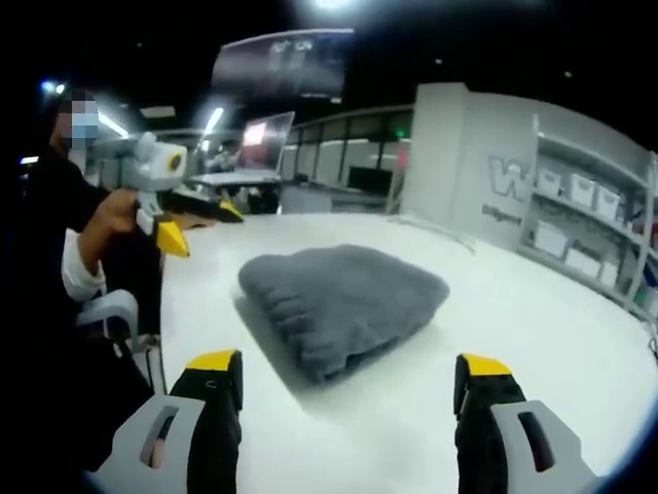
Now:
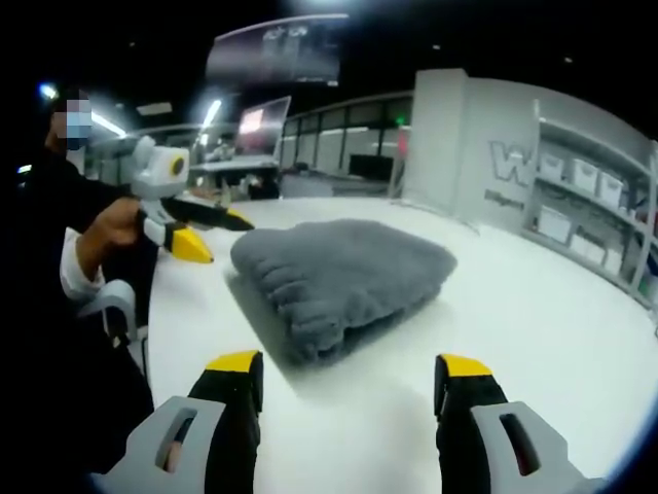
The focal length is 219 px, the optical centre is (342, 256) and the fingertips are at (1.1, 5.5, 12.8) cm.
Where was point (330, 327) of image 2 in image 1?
[336, 355]
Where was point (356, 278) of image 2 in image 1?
[357, 309]
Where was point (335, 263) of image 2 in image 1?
[338, 295]
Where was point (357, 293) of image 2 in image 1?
[358, 325]
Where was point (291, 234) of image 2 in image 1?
[295, 260]
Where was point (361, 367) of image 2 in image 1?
[361, 389]
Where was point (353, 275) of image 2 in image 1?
[354, 306]
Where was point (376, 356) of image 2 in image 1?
[374, 378]
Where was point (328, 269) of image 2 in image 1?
[332, 300]
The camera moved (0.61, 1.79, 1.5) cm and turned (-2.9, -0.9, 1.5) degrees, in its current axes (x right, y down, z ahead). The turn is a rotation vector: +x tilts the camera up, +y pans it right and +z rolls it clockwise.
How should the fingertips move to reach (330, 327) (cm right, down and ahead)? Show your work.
Same point in image 1: (336, 355)
Lens distortion: too large to triangulate
Depth ≈ 12.2 cm
Right of the camera = (x - centre x) * depth / focal length = (330 - 342) * 12.2 / 219 = -0.7 cm
Down from the camera = (y - centre y) * depth / focal length = (327 - 256) * 12.2 / 219 = 4.0 cm
From the fingertips = (right, down, depth) - fingertips = (-0.7, 4.0, 12.2) - (1.1, 5.5, 12.8) = (-1.8, -1.5, -0.6) cm
Between the fingers? maybe
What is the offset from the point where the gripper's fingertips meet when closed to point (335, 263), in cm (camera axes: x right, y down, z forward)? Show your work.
Same point in image 1: (338, 295)
Lens distortion: small
Without the rotation = (338, 295) rotated by (2.9, 0.9, -1.5) degrees = (342, 284)
Parallax in y = 284 - 263 = 21 px
Pixels from centre = 284 - 256 = 28 px
Depth = (focal length * move down - pixels from centre * move ahead) / parallax = (219 * 1.79 - 28 * 1.5) / 21 = (392.01 - 42) / 21 = 350.01 / 21 = 16.7 cm
Right of the camera = (x - centre x) * depth / focal length = (335 - 342) * 16.7 / 219 = -0.5 cm
Down from the camera = (y - centre y) * depth / focal length = (263 - 256) * 16.7 / 219 = 0.5 cm
From the fingertips = (right, down, depth) - fingertips = (-0.5, 0.5, 16.7) - (1.1, 5.5, 12.8) = (-1.6, -5.0, 3.9) cm
Between the fingers? no
